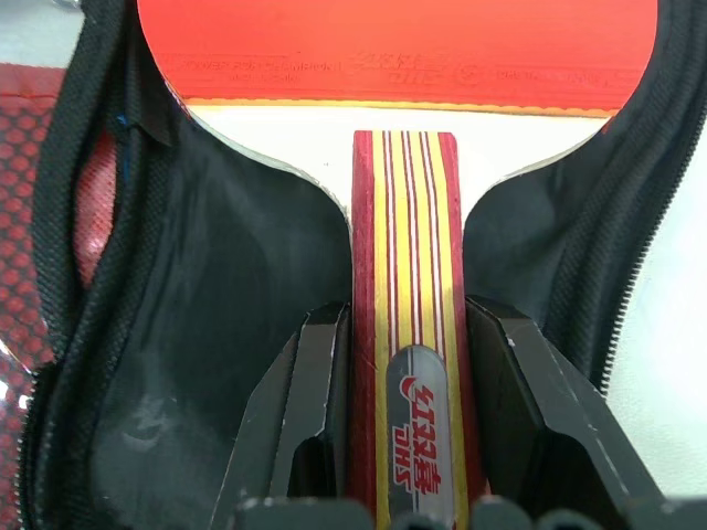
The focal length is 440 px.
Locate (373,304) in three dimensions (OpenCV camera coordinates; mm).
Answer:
(5, 8, 87)

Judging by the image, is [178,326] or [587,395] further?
[178,326]

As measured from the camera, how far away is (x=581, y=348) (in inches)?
4.34

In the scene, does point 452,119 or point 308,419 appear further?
point 452,119

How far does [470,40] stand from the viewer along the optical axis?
0.387 feet

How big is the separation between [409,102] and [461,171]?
24 mm

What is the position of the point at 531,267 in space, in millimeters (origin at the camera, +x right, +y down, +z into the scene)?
(51, 1, 120)

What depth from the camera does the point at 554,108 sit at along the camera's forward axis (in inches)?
4.56

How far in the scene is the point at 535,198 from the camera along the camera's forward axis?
0.412 feet

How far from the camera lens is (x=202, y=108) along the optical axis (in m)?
0.112

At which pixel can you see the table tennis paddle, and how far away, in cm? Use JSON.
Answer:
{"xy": [402, 166], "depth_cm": 10.1}

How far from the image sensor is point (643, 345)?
116 mm

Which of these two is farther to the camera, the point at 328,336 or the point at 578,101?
the point at 578,101

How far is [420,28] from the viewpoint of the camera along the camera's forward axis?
118mm

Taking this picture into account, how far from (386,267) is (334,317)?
0.052ft

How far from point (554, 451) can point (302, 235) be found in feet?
0.260

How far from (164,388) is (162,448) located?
0.56 inches

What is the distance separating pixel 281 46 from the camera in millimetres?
116
